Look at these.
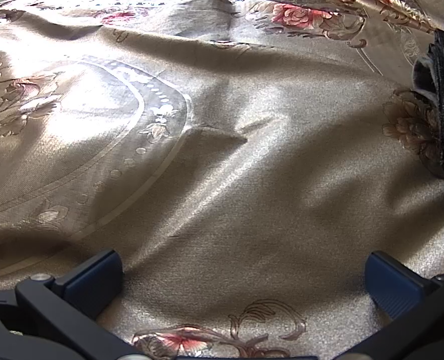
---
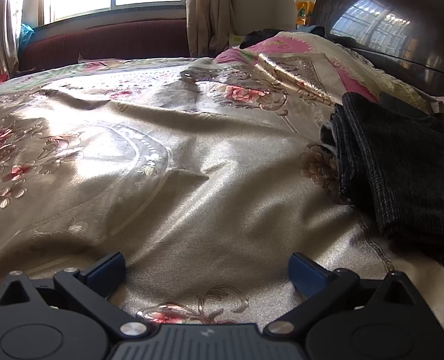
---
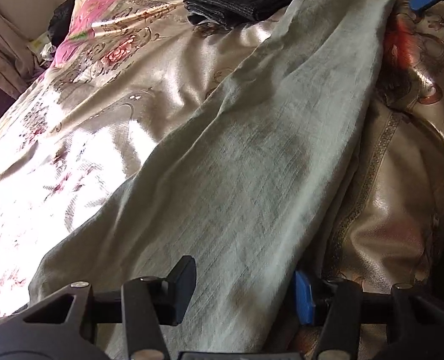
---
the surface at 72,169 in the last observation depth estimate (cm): 36.5
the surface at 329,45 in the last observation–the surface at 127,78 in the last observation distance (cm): 35.7
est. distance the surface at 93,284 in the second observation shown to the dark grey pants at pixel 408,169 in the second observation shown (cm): 23.8
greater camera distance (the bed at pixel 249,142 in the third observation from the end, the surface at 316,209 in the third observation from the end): bed at pixel 249,142 in the third observation from the end
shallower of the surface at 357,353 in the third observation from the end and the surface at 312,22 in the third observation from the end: surface at 357,353 in the third observation from the end
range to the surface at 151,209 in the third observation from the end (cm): 16.5
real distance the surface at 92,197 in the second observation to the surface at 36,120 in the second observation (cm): 28.7
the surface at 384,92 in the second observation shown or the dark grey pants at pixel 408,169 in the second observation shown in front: dark grey pants at pixel 408,169 in the second observation shown
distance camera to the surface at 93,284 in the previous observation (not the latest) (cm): 8.8
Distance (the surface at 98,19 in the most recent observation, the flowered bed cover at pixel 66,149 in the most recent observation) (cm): 56.4
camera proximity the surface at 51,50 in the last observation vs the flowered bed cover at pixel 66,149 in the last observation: flowered bed cover at pixel 66,149 in the last observation
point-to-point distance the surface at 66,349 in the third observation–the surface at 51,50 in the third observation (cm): 214.4
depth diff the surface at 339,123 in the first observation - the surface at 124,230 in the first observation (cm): 5.1
